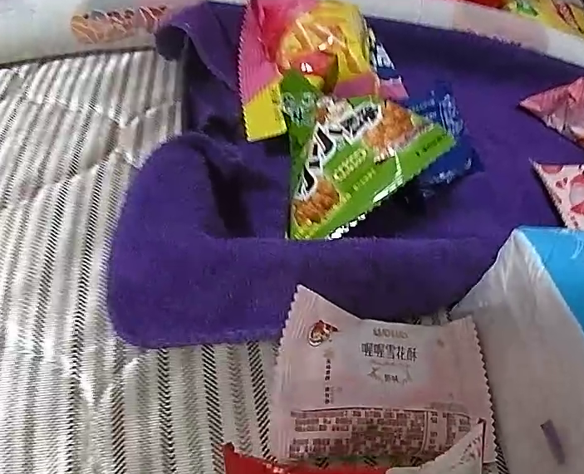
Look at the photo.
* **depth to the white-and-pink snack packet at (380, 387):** 14.7 cm
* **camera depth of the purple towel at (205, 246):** 15.2 cm
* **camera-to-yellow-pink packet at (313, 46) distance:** 22.5 cm
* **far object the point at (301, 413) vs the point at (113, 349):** the point at (113, 349)
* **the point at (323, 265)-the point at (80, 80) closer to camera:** the point at (323, 265)
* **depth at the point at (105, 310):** 17.6 cm
